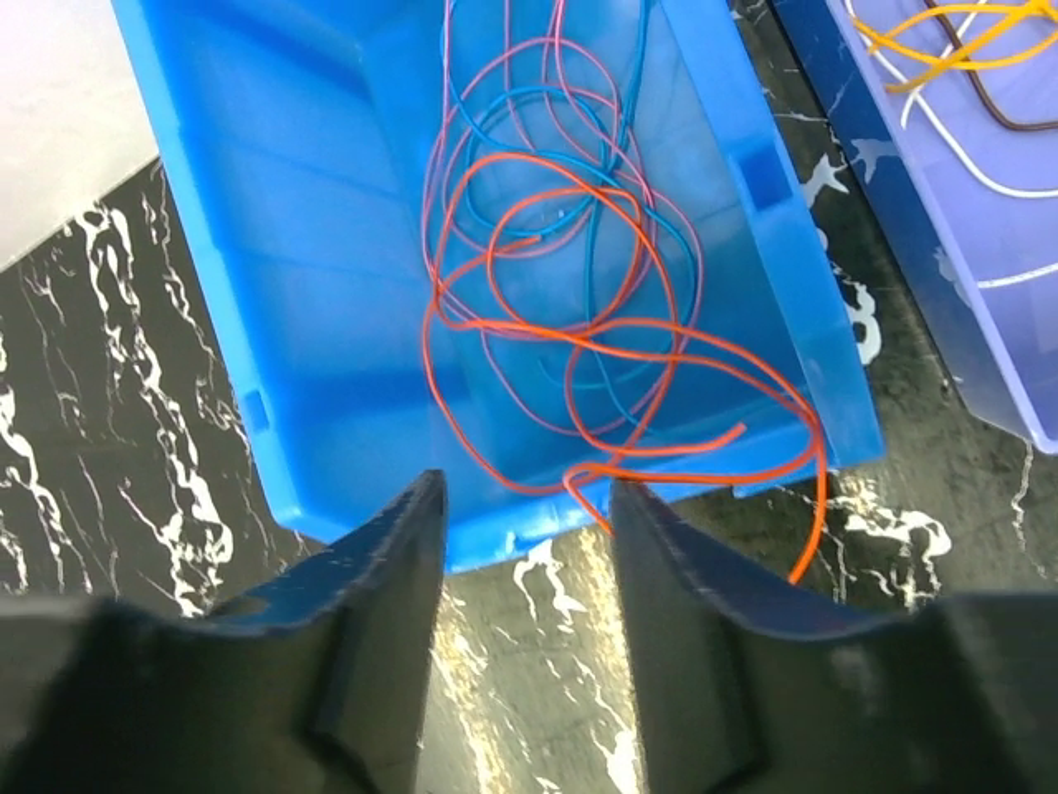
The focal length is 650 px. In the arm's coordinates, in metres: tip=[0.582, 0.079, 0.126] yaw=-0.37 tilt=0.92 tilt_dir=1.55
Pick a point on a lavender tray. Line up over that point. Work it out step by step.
Lavender tray: at (976, 247)
Where the gripper would land: (611, 458)
Error right in the image ~ 0.105 m
Error up in the image ~ 0.066 m
Image right, in the arm's axes = (cos(yaw), sin(yaw)) = (cos(-0.37), sin(-0.37)) = (0.932, -0.362)
Image up, in the arm's axes = (-sin(yaw), cos(yaw)) = (0.362, 0.932)
Move = error right * image right + error up * image up = 0.105 * (0.932, -0.362) + 0.066 * (0.362, 0.932) = (0.122, 0.024) m
Target = tip + move = (0.582, 0.079) + (0.122, 0.024) = (0.704, 0.103) m
Distance to move = sqrt(0.122**2 + 0.024**2) = 0.124 m
Lined up already (within 0.02 m)? 0.124 >= 0.02, so no
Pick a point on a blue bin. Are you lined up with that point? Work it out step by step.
Blue bin: at (295, 111)
Where the gripper would land: (611, 458)
Error right in the image ~ -0.110 m
Error up in the image ~ 0.123 m
Image right, in the arm's axes = (cos(yaw), sin(yaw)) = (cos(-0.37), sin(-0.37)) = (0.932, -0.362)
Image up, in the arm's axes = (-sin(yaw), cos(yaw)) = (0.362, 0.932)
Move = error right * image right + error up * image up = -0.110 * (0.932, -0.362) + 0.123 * (0.362, 0.932) = (-0.058, 0.154) m
Target = tip + move = (0.582, 0.079) + (-0.058, 0.154) = (0.524, 0.233) m
Distance to move = sqrt((-0.058)**2 + 0.154**2) = 0.165 m
Lined up (within 0.02 m)? 0.165 >= 0.02, so no
